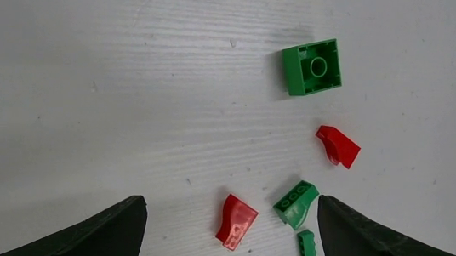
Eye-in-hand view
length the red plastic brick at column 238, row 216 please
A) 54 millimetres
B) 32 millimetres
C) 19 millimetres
B
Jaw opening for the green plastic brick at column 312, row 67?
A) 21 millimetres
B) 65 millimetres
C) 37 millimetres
C
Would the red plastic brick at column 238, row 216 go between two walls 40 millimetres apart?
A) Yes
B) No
A
